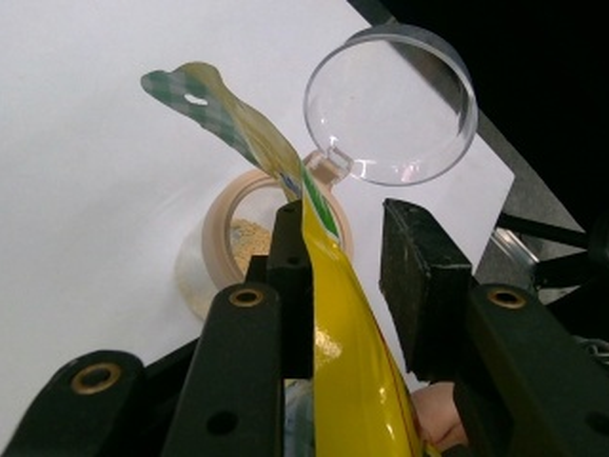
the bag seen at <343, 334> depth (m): 0.08
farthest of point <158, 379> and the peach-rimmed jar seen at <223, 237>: peach-rimmed jar seen at <223, 237>
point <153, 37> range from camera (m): 0.31
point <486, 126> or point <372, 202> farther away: point <486, 126>
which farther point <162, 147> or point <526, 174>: point <526, 174>
